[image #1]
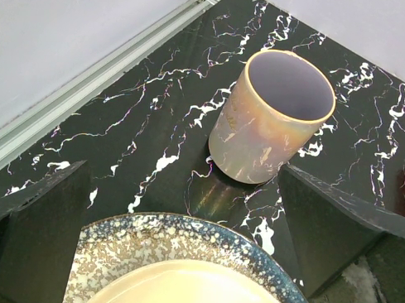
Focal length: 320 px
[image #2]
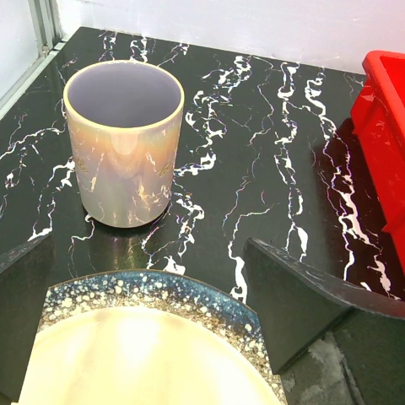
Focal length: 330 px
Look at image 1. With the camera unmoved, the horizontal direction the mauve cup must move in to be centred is left.
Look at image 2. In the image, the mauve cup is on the left.
